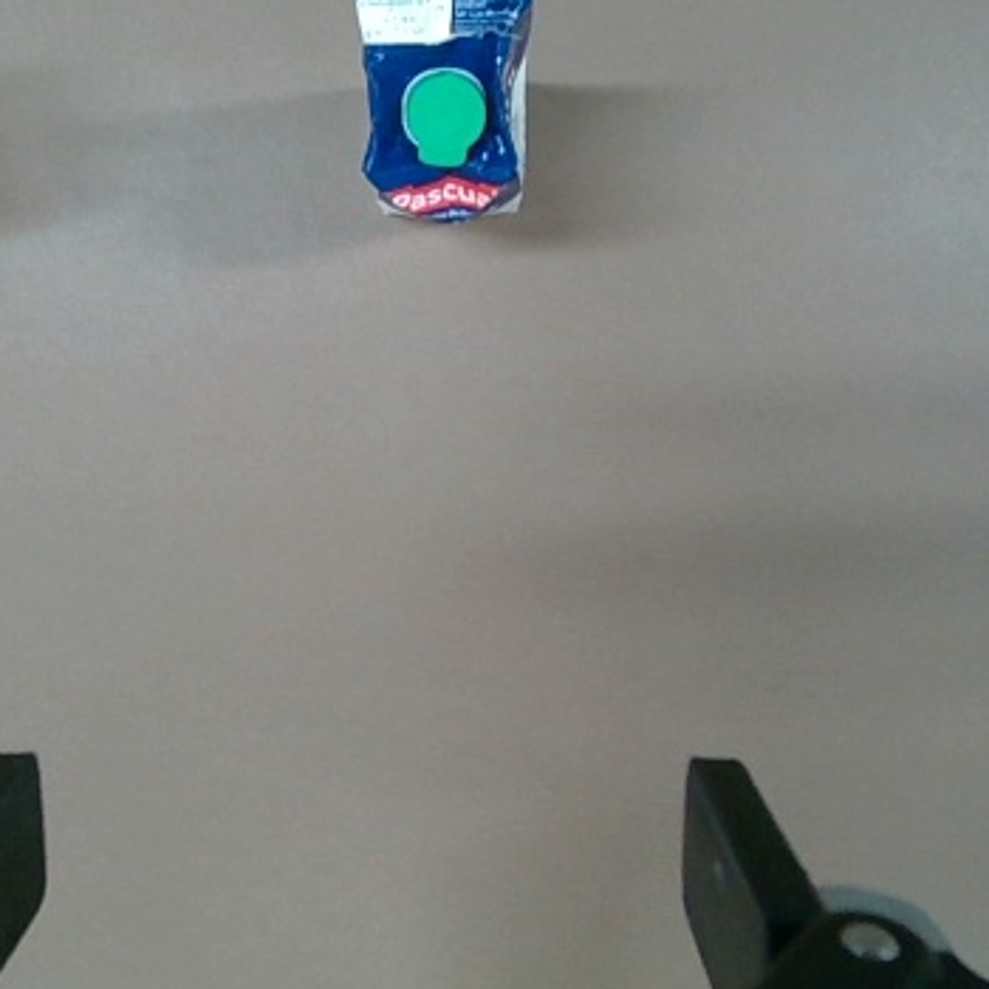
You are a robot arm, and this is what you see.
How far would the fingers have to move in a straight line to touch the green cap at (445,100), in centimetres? I estimate 31.5 centimetres.
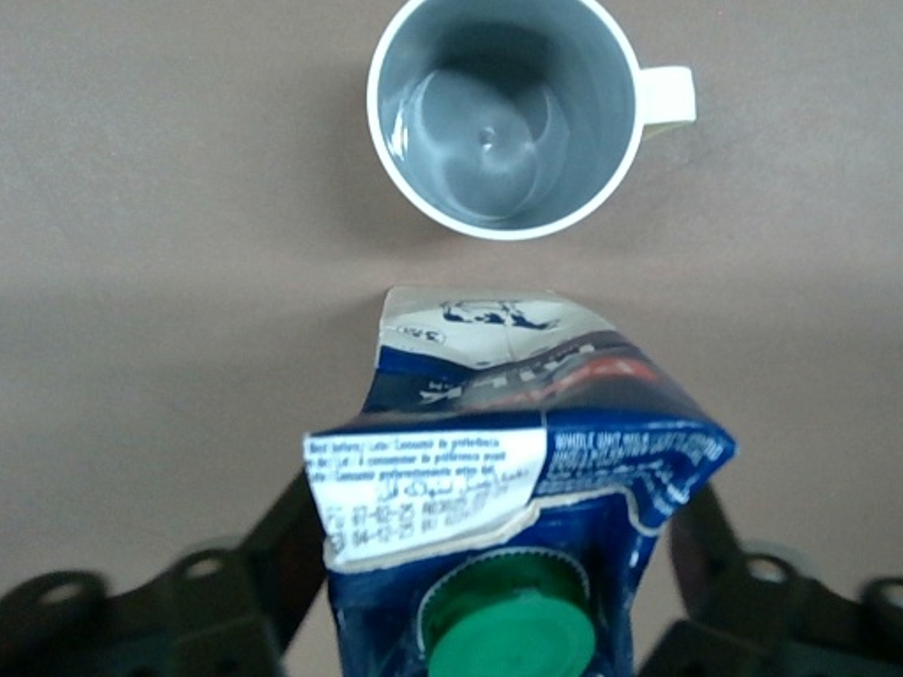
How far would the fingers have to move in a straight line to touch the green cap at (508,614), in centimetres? I estimate 5.1 centimetres.
